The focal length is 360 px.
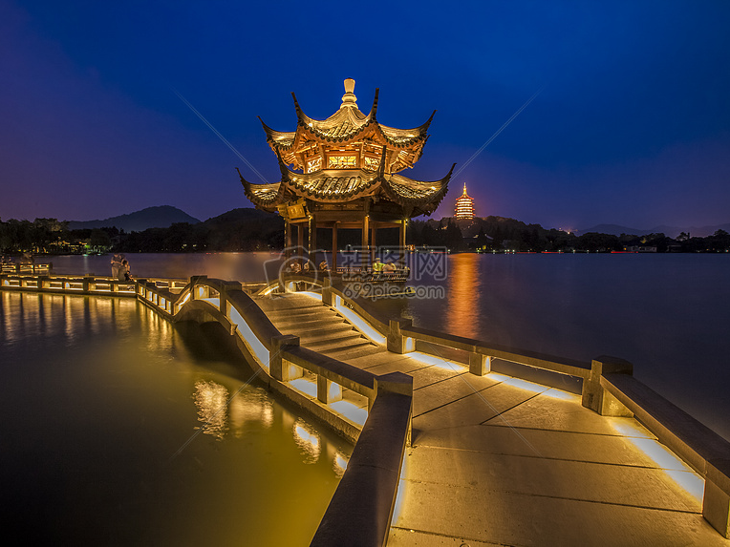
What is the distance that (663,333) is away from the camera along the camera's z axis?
20702mm

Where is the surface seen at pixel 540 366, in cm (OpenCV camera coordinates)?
(303, 160, 623)

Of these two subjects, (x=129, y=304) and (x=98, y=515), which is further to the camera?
(x=129, y=304)

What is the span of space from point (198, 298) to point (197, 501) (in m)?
8.67

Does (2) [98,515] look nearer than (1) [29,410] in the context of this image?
Yes

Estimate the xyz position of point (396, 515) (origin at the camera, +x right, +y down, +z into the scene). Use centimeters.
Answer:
(29, 225, 333)

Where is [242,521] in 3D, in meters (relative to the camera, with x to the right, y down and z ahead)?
(-1.44, 2.91, 4.15)

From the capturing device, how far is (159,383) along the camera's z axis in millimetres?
8232

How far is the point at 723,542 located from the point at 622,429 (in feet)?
6.92

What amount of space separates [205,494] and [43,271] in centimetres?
3834

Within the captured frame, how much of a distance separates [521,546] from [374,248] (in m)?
14.1

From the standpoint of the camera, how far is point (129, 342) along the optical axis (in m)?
11.6

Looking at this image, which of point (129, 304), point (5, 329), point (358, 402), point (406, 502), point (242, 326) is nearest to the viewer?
point (406, 502)

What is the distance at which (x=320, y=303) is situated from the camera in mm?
11514

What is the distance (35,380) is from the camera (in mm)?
8170

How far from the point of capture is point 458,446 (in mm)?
4539

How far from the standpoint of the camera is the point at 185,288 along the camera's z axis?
13181 millimetres

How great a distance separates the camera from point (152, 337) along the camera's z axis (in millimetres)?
12308

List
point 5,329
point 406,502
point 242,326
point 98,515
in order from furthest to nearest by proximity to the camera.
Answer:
point 5,329 > point 242,326 > point 98,515 > point 406,502

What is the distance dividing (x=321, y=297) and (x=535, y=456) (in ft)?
28.6

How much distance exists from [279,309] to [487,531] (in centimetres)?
821

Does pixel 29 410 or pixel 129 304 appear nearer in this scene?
pixel 29 410

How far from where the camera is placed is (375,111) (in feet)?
44.4
